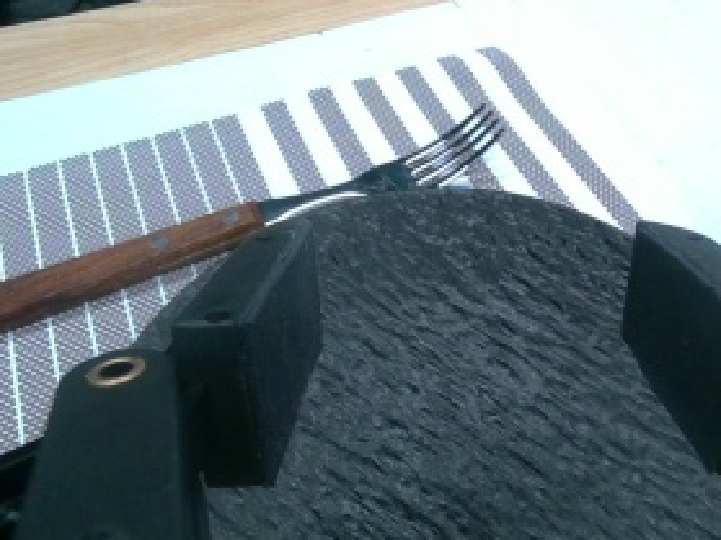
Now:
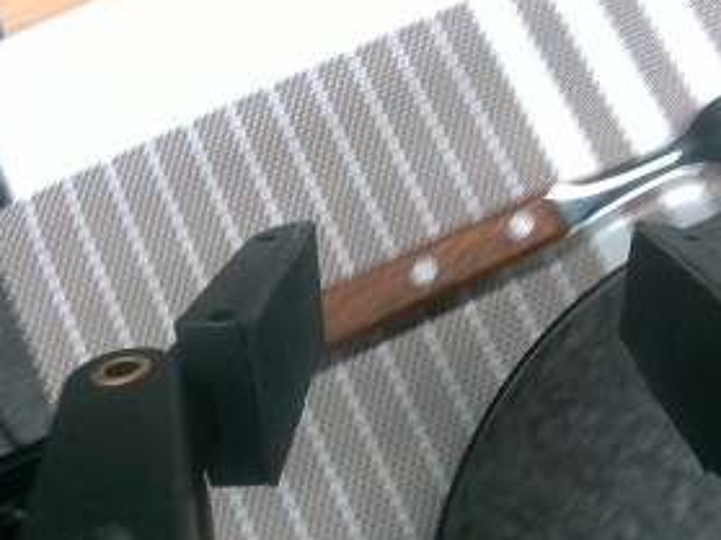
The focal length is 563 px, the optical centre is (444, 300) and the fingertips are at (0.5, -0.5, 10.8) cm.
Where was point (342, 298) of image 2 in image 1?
[94, 259]
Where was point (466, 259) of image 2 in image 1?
[189, 235]
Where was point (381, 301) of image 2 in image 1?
[121, 260]
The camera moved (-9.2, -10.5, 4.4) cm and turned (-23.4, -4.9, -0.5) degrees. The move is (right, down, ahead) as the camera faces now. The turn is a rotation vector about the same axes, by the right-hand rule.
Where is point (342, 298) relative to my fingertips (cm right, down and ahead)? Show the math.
In image 1: (94, 259)
Lens distortion: small
Without the rotation = (94, 259) rotated by (23.4, 4.9, 0.5) degrees = (122, 12)
Disparity in y = 12 - 298 = -286 px
Pixels from centre = 12 - 300 = -288 px
Depth = (focal length × move down - pixels from centre × move ahead) / disparity = (563 × (-10.5) - (-288) × 4.4) / (-286) = (-5911.5 - (-1267.2)) / (-286) = -4644.3 / (-286) = 16.2 cm
Right of the camera = (x - centre x) × depth / focal length = (342 - 444) × 16.2 / 563 = -2.9 cm
Down from the camera = (y - centre y) × depth / focal length = (298 - 300) × 16.2 / 563 = -0.1 cm
From the fingertips = (right, down, depth) - fingertips = (-2.9, -0.1, 16.2) - (0.5, -0.5, 10.8) = (-3.4, 0.4, 5.4) cm
Would closing now pinch that exact spot? no
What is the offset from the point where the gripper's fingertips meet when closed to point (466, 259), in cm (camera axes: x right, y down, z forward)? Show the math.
In image 1: (189, 235)
Lens distortion: small
Without the rotation = (189, 235) rotated by (23.4, 4.9, 0.5) degrees = (215, -20)
Disparity in y = -20 - 259 = -279 px
Pixels from centre = -20 - 300 = -320 px
Depth = (focal length × move down - pixels from centre × move ahead) / disparity = (563 × (-10.5) - (-320) × 4.4) / (-279) = (-5911.5 - (-1408)) / (-279) = -4503.5 / (-279) = 16.1 cm
Right of the camera = (x - centre x) × depth / focal length = (466 - 444) × 16.1 / 563 = 0.6 cm
Down from the camera = (y - centre y) × depth / focal length = (259 - 300) × 16.1 / 563 = -1.2 cm
From the fingertips = (right, down, depth) - fingertips = (0.6, -1.2, 16.1) - (0.5, -0.5, 10.8) = (0.1, -0.7, 5.3) cm
Would closing now pinch that exact spot? no
